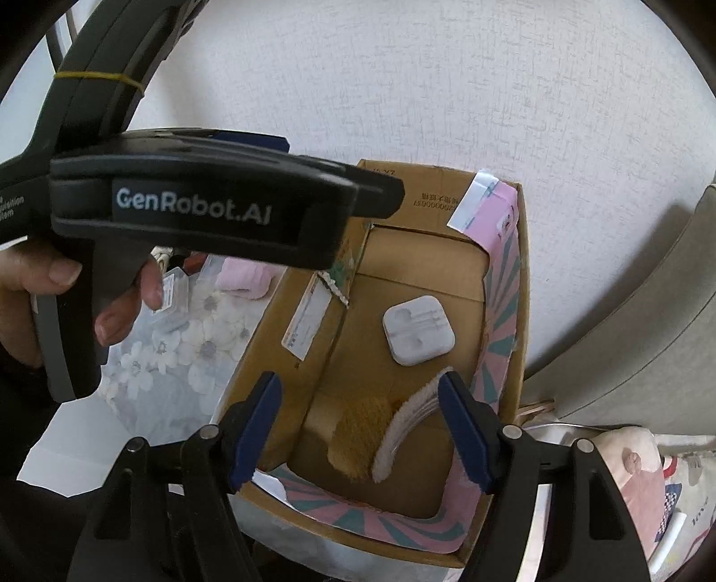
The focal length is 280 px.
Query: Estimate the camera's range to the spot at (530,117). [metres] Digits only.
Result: 0.170
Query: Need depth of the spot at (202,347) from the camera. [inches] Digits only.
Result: 11.4
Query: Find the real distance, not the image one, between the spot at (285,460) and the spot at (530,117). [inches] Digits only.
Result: 14.5
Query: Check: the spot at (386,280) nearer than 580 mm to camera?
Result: yes
